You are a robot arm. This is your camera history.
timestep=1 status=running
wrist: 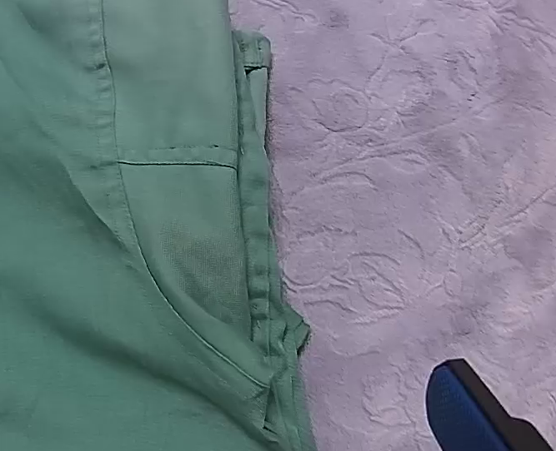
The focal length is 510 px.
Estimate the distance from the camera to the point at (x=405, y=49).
28.6 cm

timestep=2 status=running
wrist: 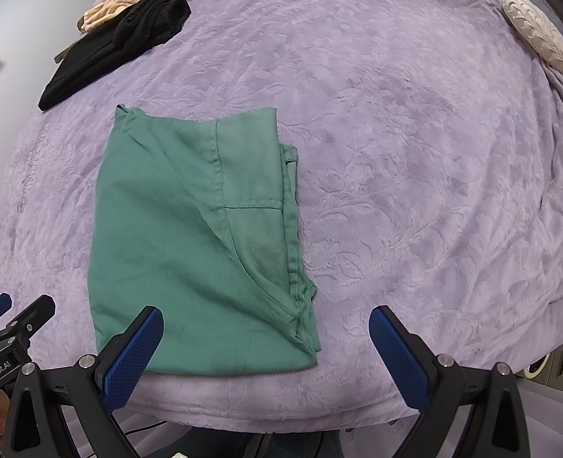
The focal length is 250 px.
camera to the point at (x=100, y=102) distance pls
35.5 cm

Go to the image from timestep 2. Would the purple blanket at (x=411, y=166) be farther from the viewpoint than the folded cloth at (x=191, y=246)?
yes

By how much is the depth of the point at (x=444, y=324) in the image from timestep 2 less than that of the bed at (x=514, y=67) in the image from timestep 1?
7.9 cm

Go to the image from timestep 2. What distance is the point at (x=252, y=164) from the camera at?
23.5 cm

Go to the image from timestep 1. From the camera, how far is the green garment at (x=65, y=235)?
22.4 cm

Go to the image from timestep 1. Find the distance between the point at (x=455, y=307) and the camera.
25.1 cm

